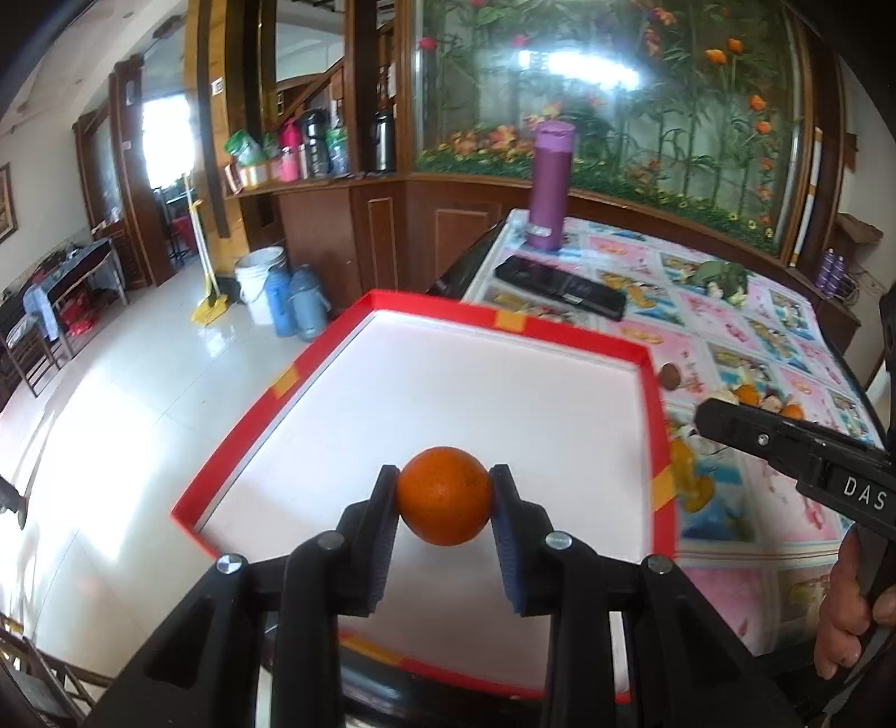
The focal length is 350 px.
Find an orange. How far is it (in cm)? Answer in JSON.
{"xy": [443, 491], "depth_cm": 9.8}
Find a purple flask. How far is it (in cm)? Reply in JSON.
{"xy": [555, 138], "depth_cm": 39.2}
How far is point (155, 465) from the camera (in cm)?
103.7
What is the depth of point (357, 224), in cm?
134.7
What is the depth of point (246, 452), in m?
0.200
